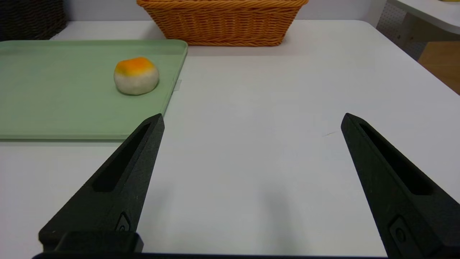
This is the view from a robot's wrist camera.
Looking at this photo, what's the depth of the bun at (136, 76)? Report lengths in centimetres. About 31.4 cm from the camera.
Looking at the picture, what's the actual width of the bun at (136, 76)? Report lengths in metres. That'd be about 0.061 m.
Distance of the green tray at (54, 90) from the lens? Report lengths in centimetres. Close to 34.2 cm.
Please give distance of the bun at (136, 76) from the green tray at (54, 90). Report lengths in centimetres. It's about 13.7 cm.
